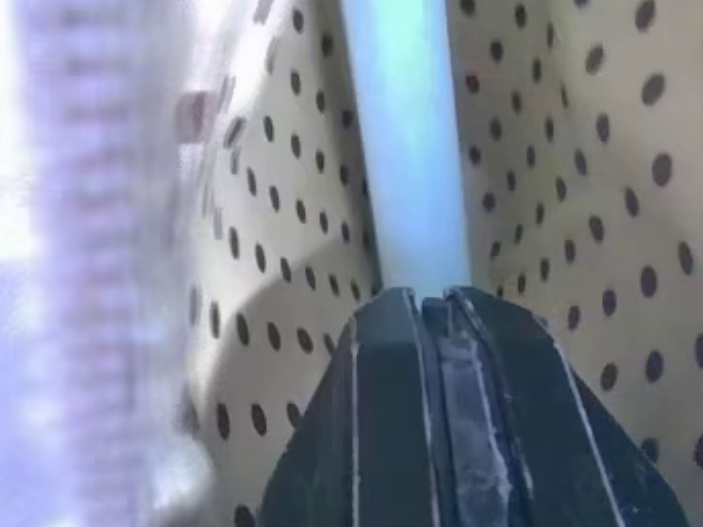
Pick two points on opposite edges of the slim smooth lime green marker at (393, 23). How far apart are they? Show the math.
Actual size ≈ 1.2 cm
Endpoints: (345, 26), (446, 20)
Size in pixels = √((446 − 345)² + (26 − 20)²) = 101 px
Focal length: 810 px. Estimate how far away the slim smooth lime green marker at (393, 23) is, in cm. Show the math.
Distance = focal length × actual size ÷ size in pixels = 810 × 1.2 ÷ 101 = 9.6 cm
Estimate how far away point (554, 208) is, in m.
0.110
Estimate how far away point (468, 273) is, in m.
0.110
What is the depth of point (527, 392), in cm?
6.8
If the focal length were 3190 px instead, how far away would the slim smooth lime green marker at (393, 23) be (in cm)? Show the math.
Distance = focal length × actual size ÷ size in pixels = 3190 × 1.2 ÷ 101 = 37.9 cm
